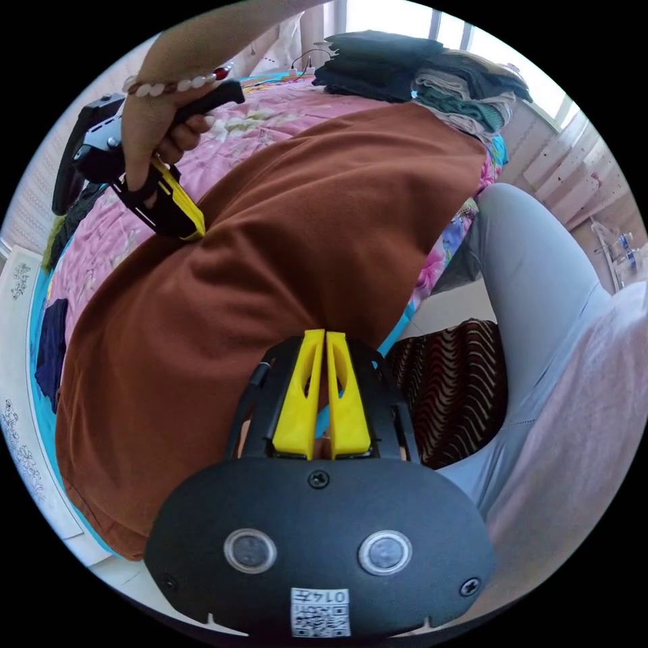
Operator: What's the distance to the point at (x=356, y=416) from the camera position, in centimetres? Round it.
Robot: Roughly 7 cm.
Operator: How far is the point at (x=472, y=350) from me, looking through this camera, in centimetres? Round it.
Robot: That's 22 cm.
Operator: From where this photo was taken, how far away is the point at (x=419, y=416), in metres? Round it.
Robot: Roughly 0.31 m.
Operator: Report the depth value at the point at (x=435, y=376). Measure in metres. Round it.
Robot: 0.30 m from the camera.
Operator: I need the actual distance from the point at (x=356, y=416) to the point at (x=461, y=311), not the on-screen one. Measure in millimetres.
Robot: My estimate is 943 mm.
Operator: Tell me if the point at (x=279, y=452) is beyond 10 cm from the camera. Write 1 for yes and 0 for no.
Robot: 0
